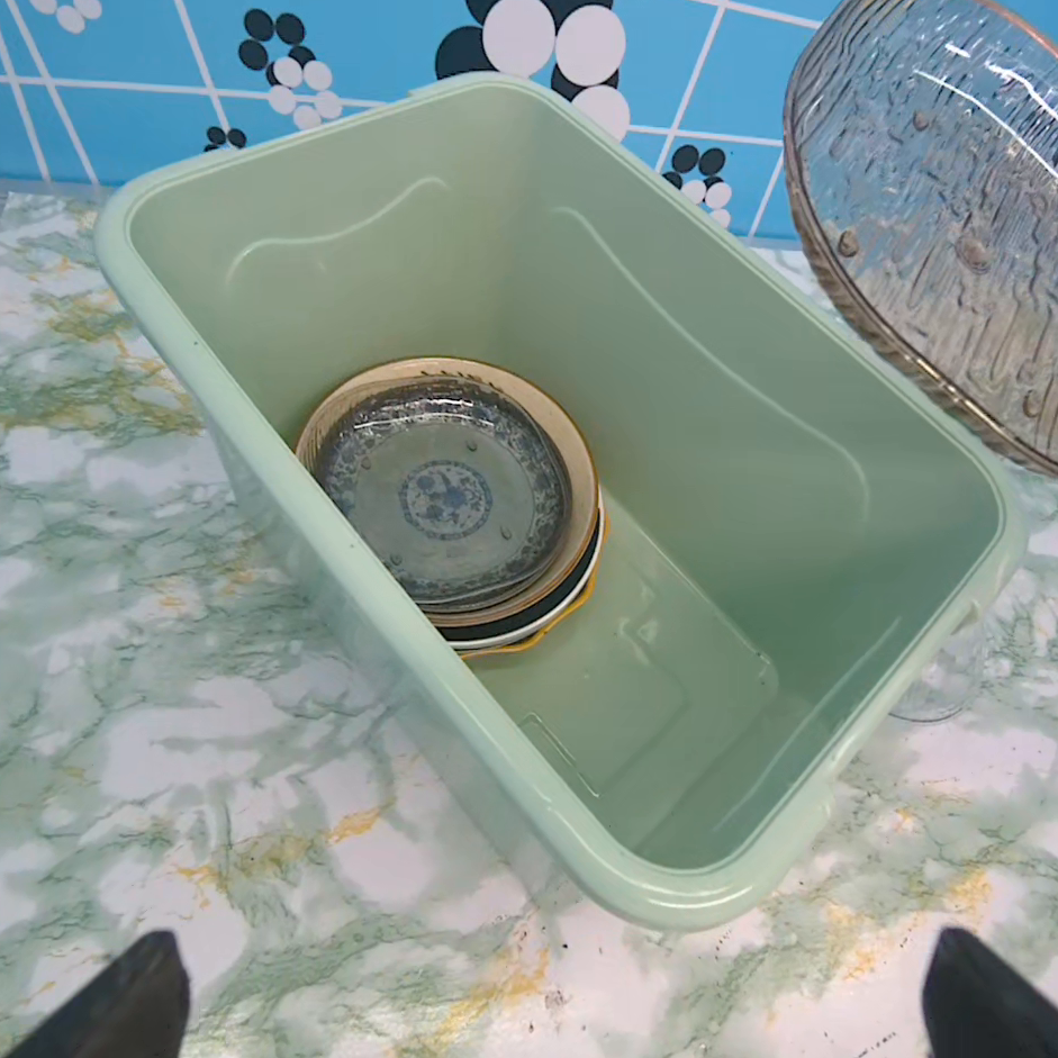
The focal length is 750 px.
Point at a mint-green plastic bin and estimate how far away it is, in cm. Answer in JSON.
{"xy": [449, 225], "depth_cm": 45.3}
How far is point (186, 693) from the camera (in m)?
0.41
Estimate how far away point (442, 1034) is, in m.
0.35
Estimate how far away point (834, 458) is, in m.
0.38
